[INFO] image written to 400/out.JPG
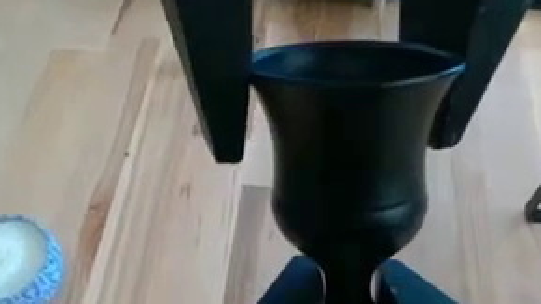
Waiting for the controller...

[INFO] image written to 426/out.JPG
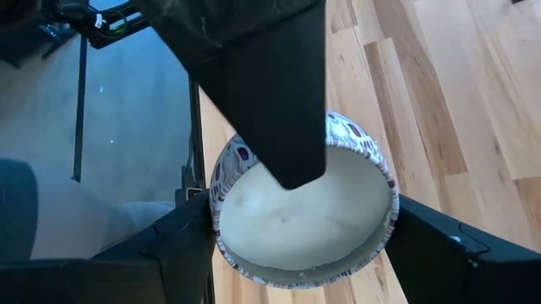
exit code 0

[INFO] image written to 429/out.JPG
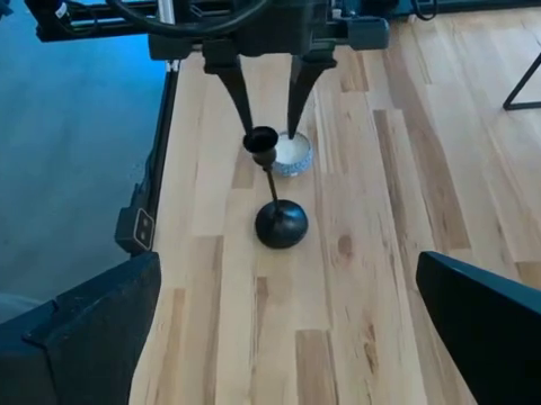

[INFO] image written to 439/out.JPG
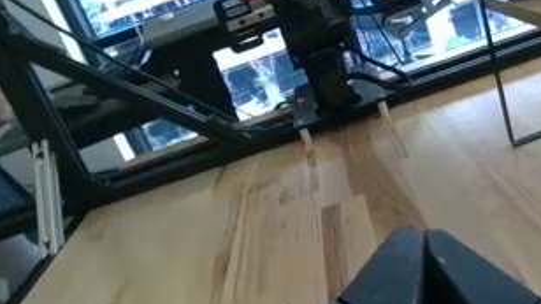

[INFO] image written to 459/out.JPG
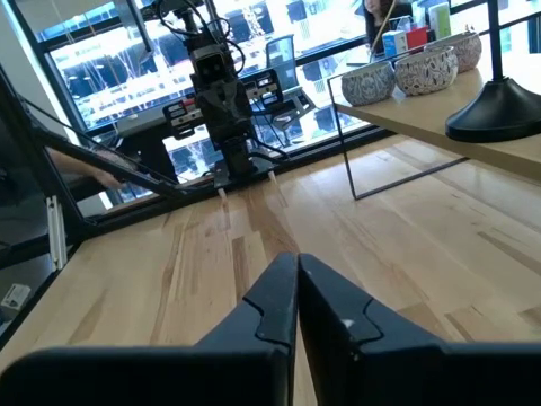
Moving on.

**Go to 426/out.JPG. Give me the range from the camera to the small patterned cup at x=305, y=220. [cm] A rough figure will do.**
That's 10 centimetres.

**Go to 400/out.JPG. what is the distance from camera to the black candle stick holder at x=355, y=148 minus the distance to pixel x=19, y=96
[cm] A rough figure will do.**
Roughly -40 centimetres.

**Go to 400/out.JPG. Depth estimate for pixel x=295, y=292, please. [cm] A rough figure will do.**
I'd say 9 centimetres.

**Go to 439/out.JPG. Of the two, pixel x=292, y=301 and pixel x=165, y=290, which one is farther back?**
The more distant is pixel x=165, y=290.

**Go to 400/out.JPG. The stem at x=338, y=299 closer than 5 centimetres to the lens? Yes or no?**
No

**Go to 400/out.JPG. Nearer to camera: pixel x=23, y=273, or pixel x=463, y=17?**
Pixel x=463, y=17, by the look of it.

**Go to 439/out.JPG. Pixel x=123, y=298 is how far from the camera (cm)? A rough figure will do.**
Roughly 55 centimetres from the viewpoint.

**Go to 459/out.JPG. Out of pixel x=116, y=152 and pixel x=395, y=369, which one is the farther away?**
Pixel x=116, y=152 is deeper.

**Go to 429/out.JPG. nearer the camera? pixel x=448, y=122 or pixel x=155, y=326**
pixel x=155, y=326

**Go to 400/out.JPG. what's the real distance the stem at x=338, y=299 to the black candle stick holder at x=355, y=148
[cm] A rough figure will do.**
About 3 centimetres.

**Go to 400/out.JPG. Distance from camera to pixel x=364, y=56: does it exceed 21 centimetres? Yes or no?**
No

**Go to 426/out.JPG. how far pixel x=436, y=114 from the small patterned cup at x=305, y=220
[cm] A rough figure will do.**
roughly 38 centimetres

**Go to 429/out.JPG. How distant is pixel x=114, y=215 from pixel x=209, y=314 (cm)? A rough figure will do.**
roughly 120 centimetres

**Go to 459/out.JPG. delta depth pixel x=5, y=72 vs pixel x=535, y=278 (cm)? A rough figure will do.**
Estimated 35 centimetres.

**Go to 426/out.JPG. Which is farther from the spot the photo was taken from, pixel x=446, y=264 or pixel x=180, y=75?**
Pixel x=180, y=75.

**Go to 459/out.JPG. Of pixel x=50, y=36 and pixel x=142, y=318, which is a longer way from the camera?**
The farther one is pixel x=50, y=36.

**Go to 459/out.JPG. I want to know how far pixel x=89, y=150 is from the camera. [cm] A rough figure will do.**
73 centimetres, roughly.

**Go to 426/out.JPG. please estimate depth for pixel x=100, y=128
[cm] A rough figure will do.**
Its depth is about 190 centimetres.

